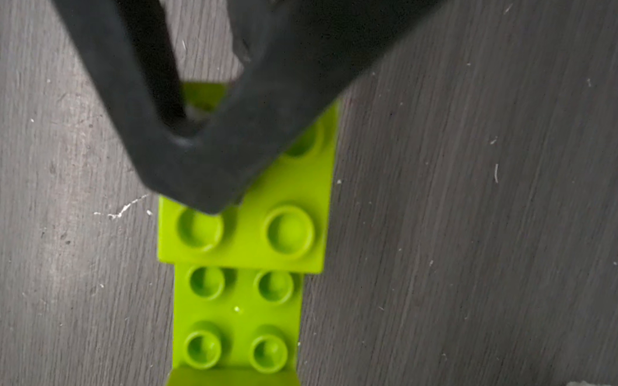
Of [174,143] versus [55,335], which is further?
[55,335]

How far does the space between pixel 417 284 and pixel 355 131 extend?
0.291 ft

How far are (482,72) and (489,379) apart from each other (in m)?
0.164

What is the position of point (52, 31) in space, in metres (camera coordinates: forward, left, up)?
(0.190, 0.135, 0.080)

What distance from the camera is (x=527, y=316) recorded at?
0.248 meters

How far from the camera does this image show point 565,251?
247 millimetres

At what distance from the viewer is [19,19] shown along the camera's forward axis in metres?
0.187

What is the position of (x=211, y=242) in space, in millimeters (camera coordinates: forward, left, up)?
(73, 19, -9)

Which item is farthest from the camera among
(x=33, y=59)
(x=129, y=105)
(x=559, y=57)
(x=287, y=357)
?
(x=559, y=57)

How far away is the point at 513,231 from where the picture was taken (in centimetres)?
24.0

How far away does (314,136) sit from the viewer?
75 mm

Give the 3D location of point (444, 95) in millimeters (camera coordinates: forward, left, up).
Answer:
(224, -67, 47)

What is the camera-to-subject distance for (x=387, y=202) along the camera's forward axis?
22.7 cm

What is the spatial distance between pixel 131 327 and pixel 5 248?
84 millimetres

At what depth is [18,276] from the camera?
199 mm

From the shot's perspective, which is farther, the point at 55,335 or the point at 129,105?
the point at 55,335

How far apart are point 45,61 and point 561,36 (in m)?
0.268

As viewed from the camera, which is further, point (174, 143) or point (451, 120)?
point (451, 120)

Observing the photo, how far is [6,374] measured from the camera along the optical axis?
0.203m

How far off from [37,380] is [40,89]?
0.160 meters

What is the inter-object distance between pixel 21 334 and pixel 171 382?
0.613ft

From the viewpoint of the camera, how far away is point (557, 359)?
255mm

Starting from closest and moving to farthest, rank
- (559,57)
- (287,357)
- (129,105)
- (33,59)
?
(129,105) < (287,357) < (33,59) < (559,57)
